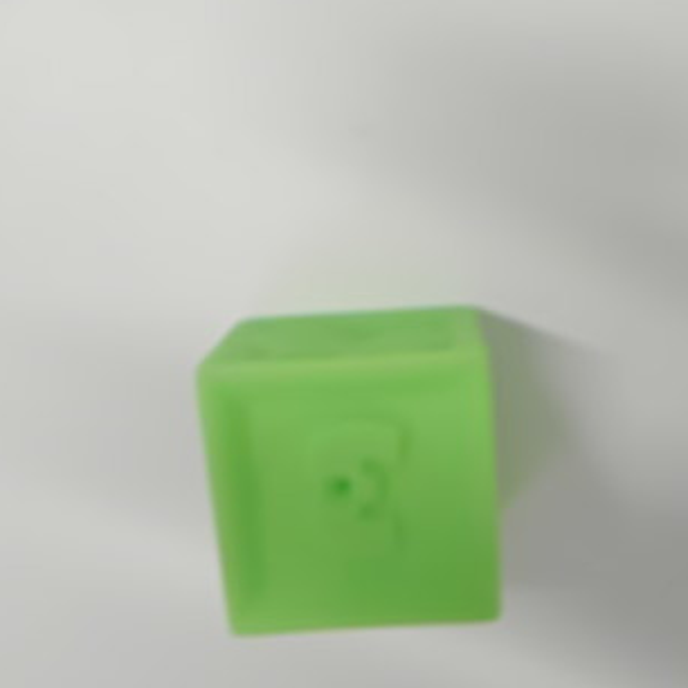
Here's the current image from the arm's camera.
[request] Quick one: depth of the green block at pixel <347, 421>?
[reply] 8.1 in.
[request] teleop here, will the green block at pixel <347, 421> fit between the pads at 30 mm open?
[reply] No.
